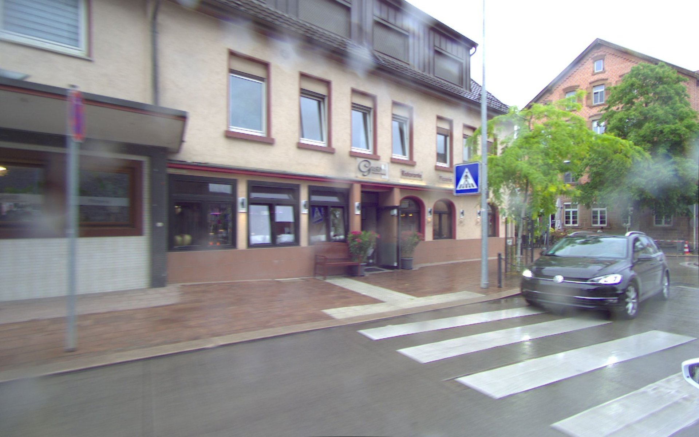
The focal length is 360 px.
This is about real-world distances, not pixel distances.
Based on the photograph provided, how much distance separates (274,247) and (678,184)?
87.1 feet

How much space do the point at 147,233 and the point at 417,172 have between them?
362 inches

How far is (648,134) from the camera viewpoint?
2567 cm

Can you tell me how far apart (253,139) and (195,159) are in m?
1.53

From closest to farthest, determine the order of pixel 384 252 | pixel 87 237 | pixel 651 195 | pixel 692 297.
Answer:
pixel 87 237 → pixel 692 297 → pixel 384 252 → pixel 651 195

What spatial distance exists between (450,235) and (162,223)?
36.3ft

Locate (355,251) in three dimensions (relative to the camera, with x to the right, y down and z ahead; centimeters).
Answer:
(9, 84, 1032)

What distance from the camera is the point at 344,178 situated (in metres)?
10.8

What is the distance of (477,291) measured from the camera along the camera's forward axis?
26.5 ft

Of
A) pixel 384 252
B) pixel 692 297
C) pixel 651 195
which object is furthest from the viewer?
pixel 651 195

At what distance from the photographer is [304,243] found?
32.7 feet

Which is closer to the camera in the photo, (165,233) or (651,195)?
(165,233)

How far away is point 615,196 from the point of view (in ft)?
89.5

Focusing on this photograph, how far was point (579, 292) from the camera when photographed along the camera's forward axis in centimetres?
613

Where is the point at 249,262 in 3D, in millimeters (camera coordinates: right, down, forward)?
(-2546, 979, 8905)

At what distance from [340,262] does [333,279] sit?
5.03 ft

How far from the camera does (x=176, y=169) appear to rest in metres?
7.97

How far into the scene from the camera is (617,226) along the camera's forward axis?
30.7m

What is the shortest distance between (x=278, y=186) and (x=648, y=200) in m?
27.1

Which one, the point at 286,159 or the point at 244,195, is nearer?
the point at 244,195

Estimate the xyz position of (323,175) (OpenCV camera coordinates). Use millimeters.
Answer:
(-822, -1248, 10275)

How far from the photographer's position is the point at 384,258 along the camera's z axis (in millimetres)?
12392

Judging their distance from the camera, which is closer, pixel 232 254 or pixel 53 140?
pixel 53 140
